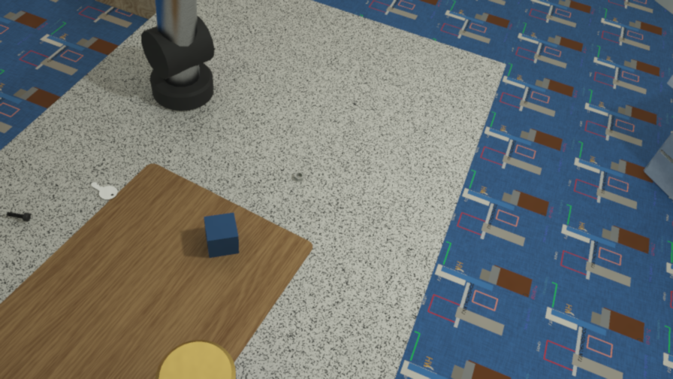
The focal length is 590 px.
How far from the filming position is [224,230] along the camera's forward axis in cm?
74.7

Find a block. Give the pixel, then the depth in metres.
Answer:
[221,234], 0.742 metres

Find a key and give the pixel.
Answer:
(106, 192)

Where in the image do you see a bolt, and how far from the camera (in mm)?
(23,216), 762 mm

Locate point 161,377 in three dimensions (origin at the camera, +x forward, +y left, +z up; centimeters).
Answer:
(54.8, 16.2, -17.3)

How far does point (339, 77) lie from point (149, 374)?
58.1 centimetres

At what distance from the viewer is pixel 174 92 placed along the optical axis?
35.58 inches

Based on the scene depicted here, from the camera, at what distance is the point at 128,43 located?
102.1 cm

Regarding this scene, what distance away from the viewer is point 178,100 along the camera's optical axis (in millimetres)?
907

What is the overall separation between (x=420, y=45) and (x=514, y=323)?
76.0 cm

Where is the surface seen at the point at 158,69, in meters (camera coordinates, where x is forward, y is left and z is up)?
(0.885, 0.266, 0.179)

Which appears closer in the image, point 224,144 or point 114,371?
point 114,371

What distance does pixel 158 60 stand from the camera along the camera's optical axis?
866mm

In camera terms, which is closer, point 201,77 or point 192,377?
point 192,377

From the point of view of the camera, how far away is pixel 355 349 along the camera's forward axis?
2.313 feet

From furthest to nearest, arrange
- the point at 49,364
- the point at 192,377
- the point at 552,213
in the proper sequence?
the point at 552,213 → the point at 49,364 → the point at 192,377

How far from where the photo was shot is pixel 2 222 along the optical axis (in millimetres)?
765

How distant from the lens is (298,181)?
2.829ft

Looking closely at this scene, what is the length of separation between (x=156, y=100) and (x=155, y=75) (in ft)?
0.125

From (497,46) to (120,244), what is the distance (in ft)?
5.950
